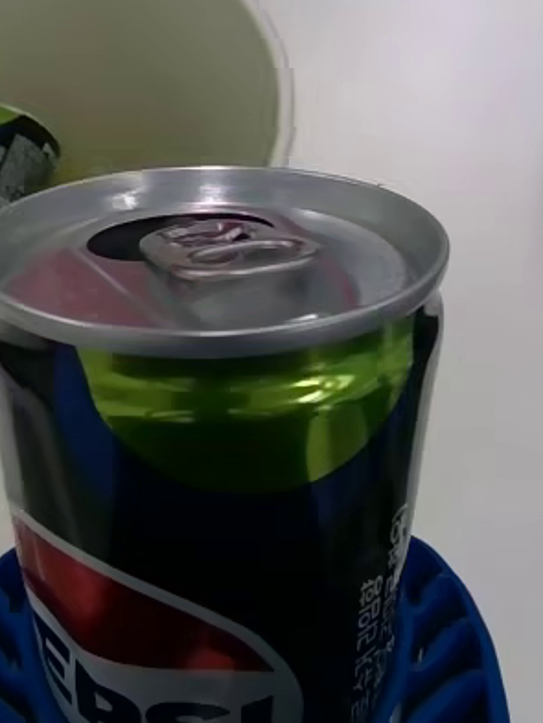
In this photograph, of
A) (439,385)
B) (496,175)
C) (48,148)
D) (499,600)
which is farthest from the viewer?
(496,175)

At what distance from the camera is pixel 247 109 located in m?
0.31

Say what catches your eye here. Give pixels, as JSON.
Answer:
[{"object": "green label", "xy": [260, 411]}]

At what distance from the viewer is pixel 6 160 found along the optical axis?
316 millimetres

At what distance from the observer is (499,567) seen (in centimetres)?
43.7

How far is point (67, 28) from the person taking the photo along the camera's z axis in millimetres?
326

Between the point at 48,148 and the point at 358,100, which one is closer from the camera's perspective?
the point at 48,148

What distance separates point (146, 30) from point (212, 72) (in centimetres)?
3.9

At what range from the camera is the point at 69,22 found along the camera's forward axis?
324 millimetres

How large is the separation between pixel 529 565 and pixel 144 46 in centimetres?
35.7

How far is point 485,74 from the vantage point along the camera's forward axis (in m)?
0.55

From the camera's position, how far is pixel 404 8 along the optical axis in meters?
0.57

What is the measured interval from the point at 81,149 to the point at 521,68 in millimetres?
359

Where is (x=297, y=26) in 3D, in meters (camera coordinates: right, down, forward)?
(0.021, -0.265, 0.555)

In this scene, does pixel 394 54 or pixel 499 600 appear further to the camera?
pixel 394 54

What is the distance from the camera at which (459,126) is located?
53.5 centimetres

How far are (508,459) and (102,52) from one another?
0.33 meters

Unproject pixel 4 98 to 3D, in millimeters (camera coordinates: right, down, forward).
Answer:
(-134, -132, 347)
